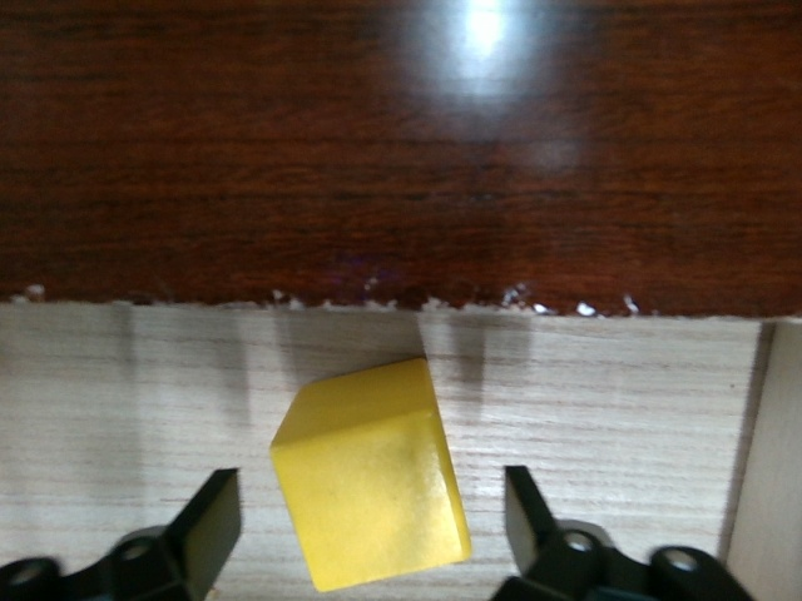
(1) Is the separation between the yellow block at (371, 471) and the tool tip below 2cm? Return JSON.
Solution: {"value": false}
